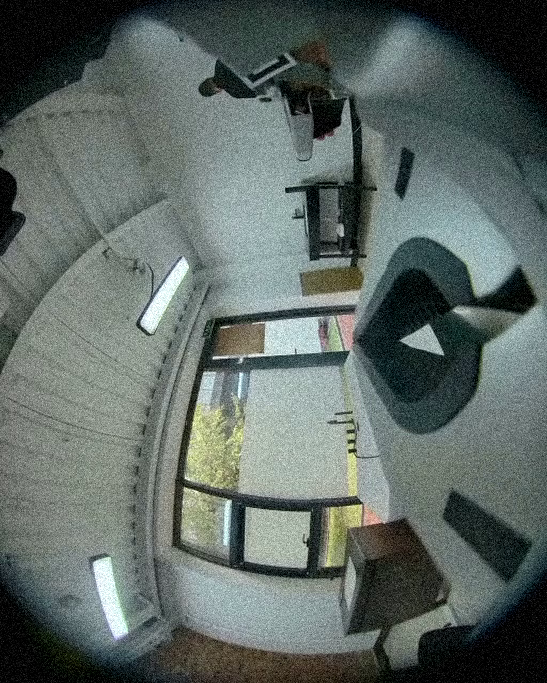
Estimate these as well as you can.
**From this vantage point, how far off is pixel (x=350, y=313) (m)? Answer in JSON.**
{"estimate_m": 4.16}

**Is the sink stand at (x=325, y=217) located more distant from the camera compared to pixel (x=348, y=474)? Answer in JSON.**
{"estimate": true}

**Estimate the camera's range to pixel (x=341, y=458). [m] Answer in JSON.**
{"estimate_m": 2.32}

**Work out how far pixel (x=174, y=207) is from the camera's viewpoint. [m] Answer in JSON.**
{"estimate_m": 3.37}

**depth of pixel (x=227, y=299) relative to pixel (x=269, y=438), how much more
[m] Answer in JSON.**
{"estimate_m": 1.82}

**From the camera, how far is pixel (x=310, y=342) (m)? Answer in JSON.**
{"estimate_m": 3.86}

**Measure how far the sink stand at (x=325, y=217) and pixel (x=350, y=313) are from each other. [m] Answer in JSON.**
{"estimate_m": 2.63}

